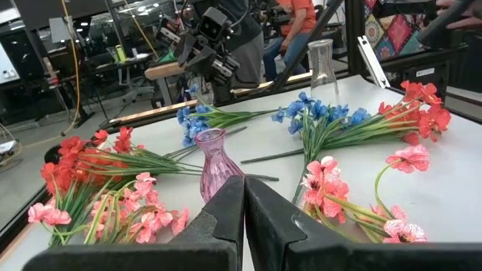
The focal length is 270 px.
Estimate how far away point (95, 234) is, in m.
0.310
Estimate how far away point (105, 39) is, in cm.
435.4
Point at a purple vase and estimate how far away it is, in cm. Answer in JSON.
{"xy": [220, 168], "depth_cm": 32.2}
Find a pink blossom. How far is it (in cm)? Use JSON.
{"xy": [410, 157], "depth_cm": 27.3}
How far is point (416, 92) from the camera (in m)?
0.417
